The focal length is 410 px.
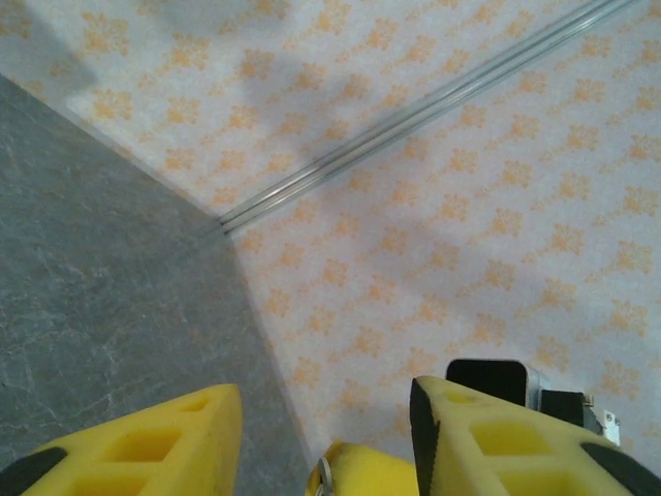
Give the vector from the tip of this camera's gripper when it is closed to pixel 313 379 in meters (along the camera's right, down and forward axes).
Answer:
(-0.022, 0.194, 0.616)

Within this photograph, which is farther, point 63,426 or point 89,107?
point 89,107

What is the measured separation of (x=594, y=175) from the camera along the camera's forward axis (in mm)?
676

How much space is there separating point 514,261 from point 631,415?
0.26m

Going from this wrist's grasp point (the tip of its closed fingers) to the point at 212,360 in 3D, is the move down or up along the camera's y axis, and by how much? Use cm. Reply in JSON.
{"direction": "down", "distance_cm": 10.5}

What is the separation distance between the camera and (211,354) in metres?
0.52

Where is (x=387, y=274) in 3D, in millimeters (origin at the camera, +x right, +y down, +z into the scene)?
(112, 45, 730)

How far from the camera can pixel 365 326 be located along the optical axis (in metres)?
0.71

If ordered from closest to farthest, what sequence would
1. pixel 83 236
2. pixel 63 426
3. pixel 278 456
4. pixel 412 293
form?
1. pixel 63 426
2. pixel 83 236
3. pixel 278 456
4. pixel 412 293

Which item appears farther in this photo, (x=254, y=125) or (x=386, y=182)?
(x=386, y=182)

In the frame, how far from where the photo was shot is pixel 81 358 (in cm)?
32.4

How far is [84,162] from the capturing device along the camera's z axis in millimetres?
465

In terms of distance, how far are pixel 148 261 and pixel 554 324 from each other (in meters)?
0.59

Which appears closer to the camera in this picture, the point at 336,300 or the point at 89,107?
the point at 89,107

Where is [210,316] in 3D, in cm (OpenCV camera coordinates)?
(-16.0, 9.4, 56.2)

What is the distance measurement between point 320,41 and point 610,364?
63.1 centimetres

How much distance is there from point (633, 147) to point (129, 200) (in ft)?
2.58

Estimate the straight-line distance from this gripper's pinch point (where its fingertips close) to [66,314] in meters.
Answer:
0.32

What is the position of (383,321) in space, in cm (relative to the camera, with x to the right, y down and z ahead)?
(10.1, 12.6, 70.5)

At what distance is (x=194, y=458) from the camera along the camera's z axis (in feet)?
0.20

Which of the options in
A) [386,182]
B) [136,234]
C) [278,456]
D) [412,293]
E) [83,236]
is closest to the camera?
[83,236]

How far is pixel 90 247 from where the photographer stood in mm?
403

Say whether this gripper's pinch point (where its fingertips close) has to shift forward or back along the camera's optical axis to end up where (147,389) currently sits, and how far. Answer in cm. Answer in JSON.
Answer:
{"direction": "forward", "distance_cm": 28.3}

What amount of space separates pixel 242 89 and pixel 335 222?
0.30m

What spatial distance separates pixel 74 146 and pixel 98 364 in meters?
0.27

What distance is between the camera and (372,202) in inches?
30.74

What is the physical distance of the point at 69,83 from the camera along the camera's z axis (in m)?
0.48
